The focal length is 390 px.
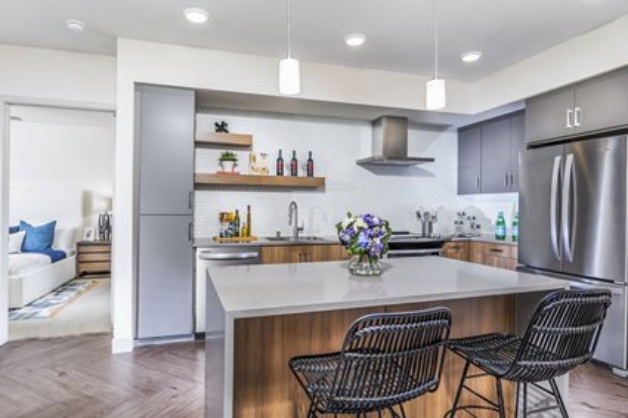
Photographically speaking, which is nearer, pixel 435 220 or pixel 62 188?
pixel 435 220

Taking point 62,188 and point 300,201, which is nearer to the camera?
point 300,201

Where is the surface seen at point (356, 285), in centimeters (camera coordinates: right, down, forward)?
(18, 34, 172)

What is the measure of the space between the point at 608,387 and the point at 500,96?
9.00ft

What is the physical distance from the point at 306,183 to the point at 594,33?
268 centimetres

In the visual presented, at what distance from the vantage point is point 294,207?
425 cm

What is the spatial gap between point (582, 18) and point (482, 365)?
9.43 feet

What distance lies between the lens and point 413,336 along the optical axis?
132 centimetres

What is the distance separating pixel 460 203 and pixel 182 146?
11.8 ft

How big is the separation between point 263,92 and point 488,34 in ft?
6.32

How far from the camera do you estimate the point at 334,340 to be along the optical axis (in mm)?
1676

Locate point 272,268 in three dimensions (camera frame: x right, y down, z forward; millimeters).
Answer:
(-237, 332, 2136)

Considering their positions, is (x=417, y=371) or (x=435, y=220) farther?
(x=435, y=220)

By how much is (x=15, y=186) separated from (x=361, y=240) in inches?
281

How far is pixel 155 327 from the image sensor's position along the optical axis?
129 inches

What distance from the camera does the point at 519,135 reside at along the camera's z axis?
4.35 metres

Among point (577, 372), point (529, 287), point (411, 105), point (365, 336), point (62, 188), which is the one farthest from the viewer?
point (62, 188)

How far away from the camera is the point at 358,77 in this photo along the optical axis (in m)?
4.05

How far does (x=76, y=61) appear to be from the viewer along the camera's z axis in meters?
3.45

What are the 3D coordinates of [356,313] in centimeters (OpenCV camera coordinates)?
(18, 47, 172)

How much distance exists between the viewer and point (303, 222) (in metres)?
4.48

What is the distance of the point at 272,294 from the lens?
148cm

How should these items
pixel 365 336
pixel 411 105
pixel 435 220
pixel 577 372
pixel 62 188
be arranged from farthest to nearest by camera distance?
pixel 62 188 → pixel 435 220 → pixel 411 105 → pixel 577 372 → pixel 365 336
